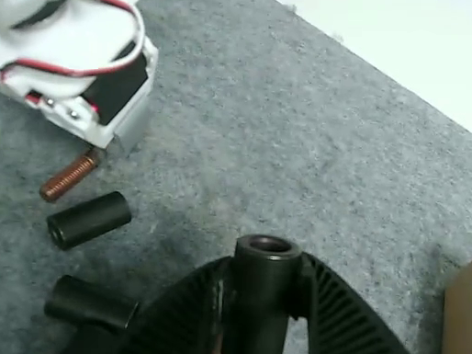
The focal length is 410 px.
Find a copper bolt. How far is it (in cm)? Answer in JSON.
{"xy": [63, 181], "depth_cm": 20.2}
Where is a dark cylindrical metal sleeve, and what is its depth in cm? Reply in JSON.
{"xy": [84, 222], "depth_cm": 18.7}
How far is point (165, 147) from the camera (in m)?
0.250
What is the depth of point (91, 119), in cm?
16.4
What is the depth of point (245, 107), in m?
0.306
